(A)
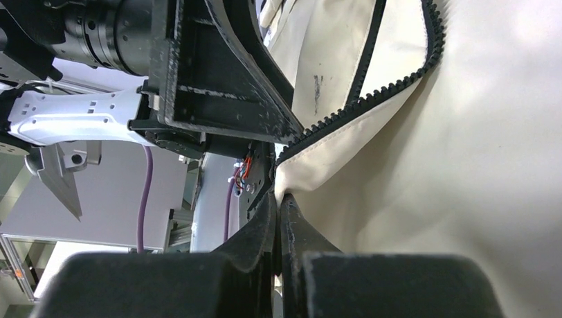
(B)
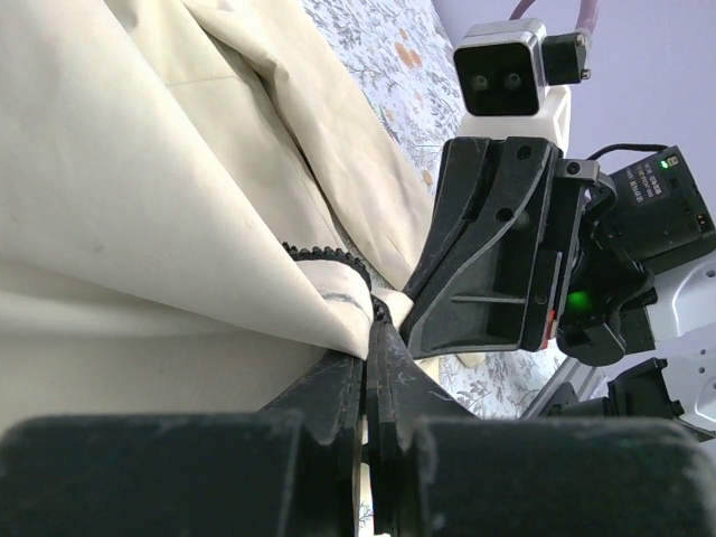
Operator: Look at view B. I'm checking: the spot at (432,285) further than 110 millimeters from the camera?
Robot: yep
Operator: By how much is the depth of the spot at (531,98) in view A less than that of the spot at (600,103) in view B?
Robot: 649 millimeters
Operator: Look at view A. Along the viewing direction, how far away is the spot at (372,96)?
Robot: around 136 millimeters
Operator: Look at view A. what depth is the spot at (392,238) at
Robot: around 148 millimeters
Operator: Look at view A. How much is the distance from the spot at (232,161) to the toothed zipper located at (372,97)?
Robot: around 440 millimeters
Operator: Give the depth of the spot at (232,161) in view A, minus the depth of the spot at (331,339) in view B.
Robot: 443 millimeters
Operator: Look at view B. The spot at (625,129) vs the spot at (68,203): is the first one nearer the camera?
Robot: nope
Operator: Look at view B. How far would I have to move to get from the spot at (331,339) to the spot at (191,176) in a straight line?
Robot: around 62 millimeters
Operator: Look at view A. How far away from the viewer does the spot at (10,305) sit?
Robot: around 3841 millimeters
